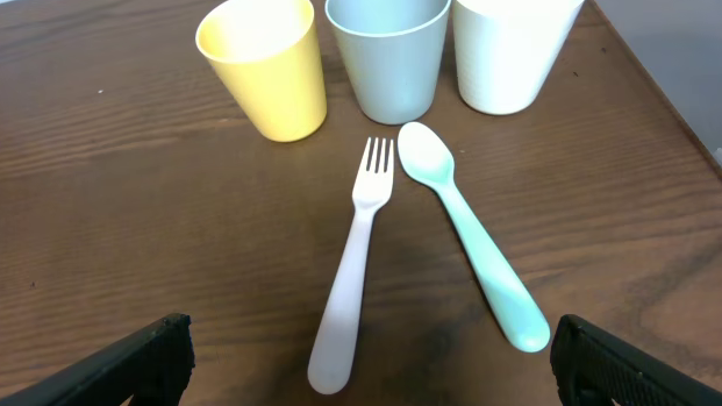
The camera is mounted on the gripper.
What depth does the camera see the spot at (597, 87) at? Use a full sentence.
The range from the camera to the spot at (597, 87) is 27.4 cm.

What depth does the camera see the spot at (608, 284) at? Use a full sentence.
The range from the camera to the spot at (608, 284) is 19.9 cm.

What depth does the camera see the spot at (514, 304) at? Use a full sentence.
The range from the camera to the spot at (514, 304) is 19.1 cm.

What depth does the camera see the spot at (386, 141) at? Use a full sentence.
The range from the camera to the spot at (386, 141) is 27.6 cm.

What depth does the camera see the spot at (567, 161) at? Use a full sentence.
The range from the camera to the spot at (567, 161) is 24.4 cm.

